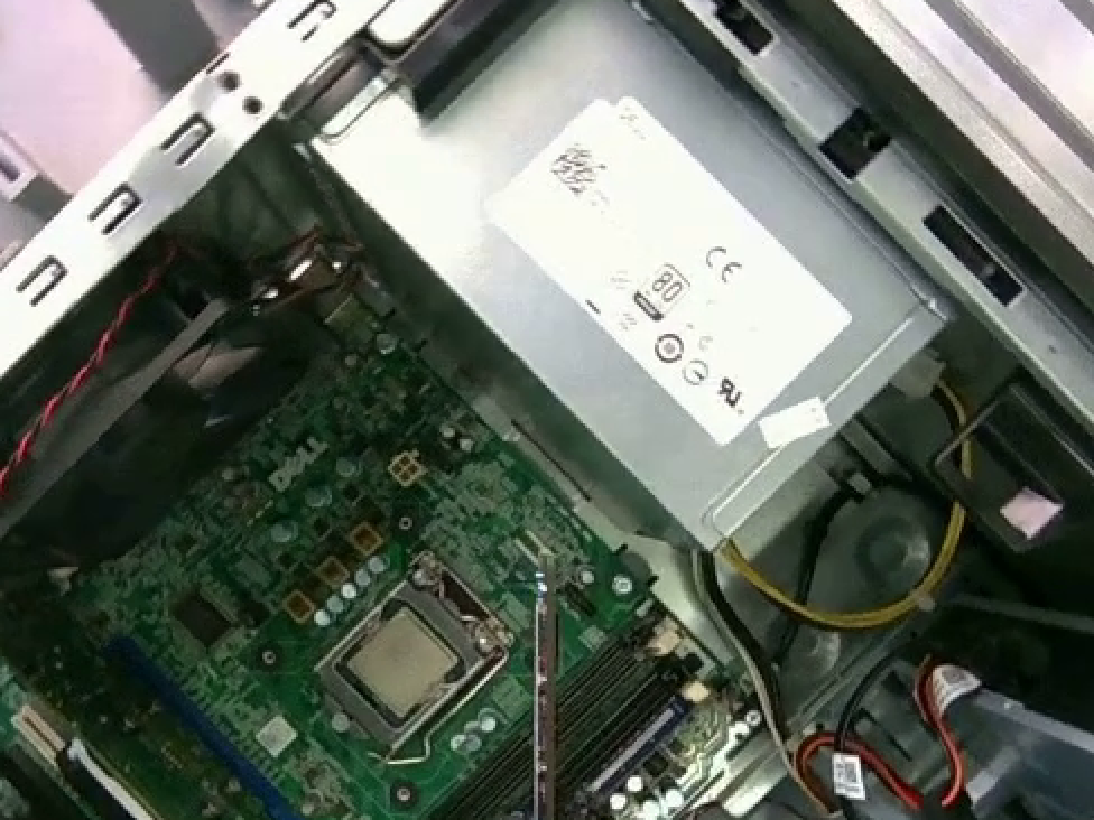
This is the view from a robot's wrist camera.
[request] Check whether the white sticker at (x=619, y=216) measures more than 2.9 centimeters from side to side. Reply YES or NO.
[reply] YES.
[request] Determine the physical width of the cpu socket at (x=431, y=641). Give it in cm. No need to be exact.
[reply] 5 centimeters.
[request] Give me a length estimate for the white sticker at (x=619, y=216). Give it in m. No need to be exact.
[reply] 0.08 meters.
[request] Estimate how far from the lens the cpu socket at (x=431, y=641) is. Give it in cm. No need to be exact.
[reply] 34 centimeters.
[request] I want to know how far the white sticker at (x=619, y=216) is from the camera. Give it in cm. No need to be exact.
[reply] 20 centimeters.
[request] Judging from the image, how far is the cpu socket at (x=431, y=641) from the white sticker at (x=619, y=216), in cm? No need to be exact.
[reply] 19 centimeters.
